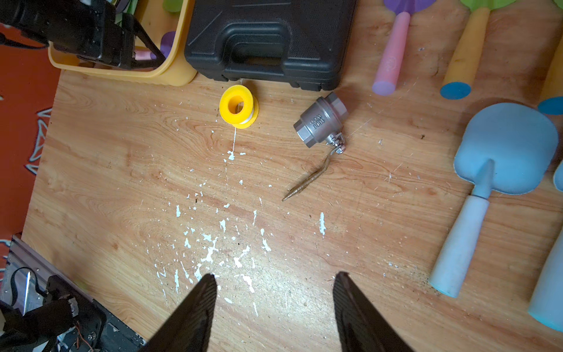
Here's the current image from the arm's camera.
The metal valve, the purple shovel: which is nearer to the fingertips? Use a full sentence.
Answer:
Out of the metal valve and the purple shovel, the TCP is closer to the metal valve.
